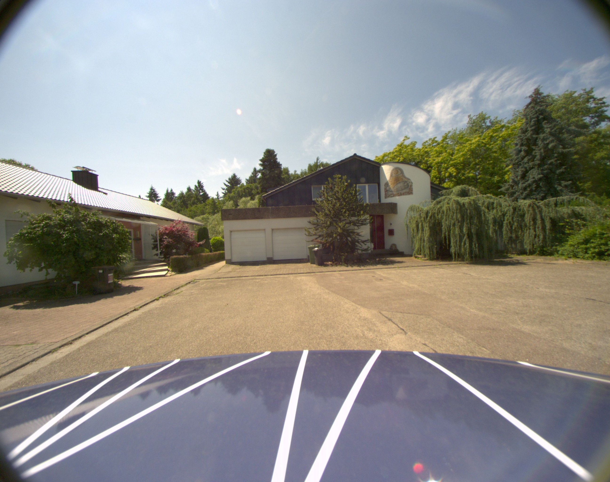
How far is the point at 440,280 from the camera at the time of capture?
744cm

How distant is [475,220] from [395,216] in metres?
5.44

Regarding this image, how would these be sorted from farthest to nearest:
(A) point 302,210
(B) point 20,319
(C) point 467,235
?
(A) point 302,210
(C) point 467,235
(B) point 20,319

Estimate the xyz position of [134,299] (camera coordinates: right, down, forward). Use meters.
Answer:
(-5.49, 1.80, 6.87)

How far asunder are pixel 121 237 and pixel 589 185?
47547 millimetres

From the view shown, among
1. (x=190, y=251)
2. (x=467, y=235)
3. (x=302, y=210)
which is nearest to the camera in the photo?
(x=467, y=235)

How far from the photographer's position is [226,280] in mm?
9629

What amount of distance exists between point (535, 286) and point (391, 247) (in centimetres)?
890

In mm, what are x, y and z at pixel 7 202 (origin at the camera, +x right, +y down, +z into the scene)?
(-11081, -1531, 7944)

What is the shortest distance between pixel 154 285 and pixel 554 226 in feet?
64.3

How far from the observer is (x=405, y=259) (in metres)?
13.0

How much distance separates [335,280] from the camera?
840 centimetres

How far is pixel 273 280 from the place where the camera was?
921 cm

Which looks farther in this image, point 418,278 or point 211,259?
point 211,259

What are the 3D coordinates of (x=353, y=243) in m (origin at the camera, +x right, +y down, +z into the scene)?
(2.70, -0.03, 12.21)

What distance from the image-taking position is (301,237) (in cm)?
1427

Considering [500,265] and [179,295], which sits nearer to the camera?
[179,295]

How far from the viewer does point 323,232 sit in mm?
11787

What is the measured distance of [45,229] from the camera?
6476 millimetres

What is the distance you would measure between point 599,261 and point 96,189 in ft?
94.0

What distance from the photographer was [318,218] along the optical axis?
1405 centimetres

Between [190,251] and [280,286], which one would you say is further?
[190,251]

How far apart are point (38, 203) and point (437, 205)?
1737 cm
